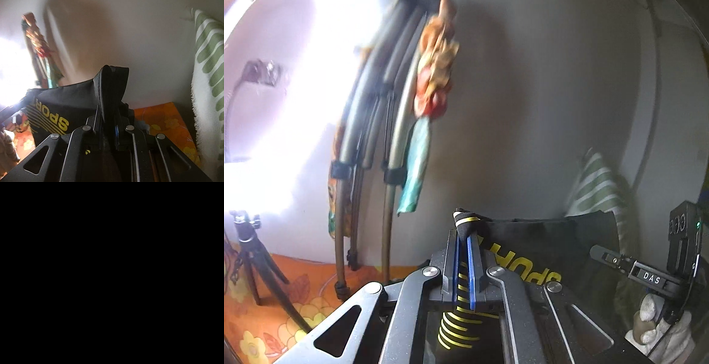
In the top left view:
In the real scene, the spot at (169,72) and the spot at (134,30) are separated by 19.9 cm, point to point.
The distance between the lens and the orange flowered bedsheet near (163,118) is 38.4 cm.
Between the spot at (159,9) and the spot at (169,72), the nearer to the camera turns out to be the spot at (159,9).
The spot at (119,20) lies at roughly 25.2 cm from the camera.
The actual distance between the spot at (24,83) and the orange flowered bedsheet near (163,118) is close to 61.6 cm.
